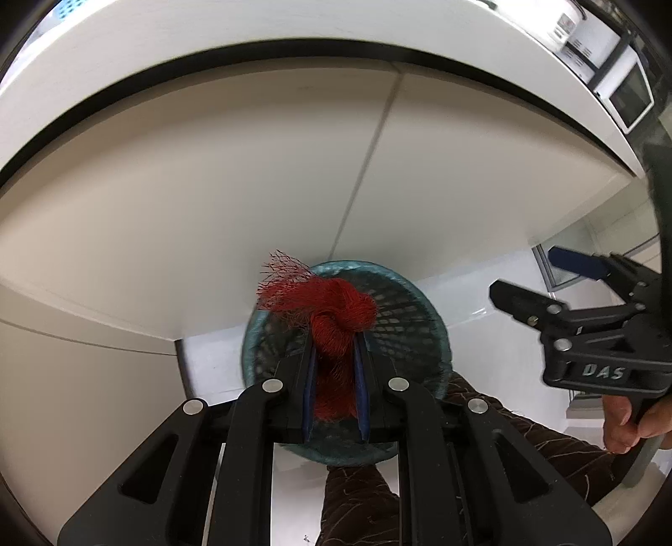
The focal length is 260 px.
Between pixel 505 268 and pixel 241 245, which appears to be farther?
pixel 505 268

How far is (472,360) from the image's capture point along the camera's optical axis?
0.857 m

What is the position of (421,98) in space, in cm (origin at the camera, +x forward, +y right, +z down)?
(14.1, 6.1, -12.3)

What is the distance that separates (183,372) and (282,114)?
0.822m

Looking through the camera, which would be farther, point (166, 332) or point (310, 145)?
point (166, 332)

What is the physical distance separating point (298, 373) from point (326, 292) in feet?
0.150

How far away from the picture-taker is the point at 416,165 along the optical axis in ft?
0.727

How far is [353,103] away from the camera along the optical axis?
0.456ft

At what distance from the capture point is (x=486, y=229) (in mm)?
485

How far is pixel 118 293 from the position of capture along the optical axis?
286 mm

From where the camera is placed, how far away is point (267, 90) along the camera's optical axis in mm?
113

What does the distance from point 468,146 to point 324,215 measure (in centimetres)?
16.9

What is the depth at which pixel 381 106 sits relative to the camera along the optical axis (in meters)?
0.144

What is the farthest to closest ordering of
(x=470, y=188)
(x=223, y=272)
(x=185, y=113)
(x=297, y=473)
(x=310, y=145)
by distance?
(x=297, y=473) → (x=223, y=272) → (x=470, y=188) → (x=310, y=145) → (x=185, y=113)

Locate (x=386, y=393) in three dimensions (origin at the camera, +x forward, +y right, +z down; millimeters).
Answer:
(72, 16, 36)

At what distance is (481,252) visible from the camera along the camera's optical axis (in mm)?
733

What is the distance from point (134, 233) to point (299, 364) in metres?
0.212
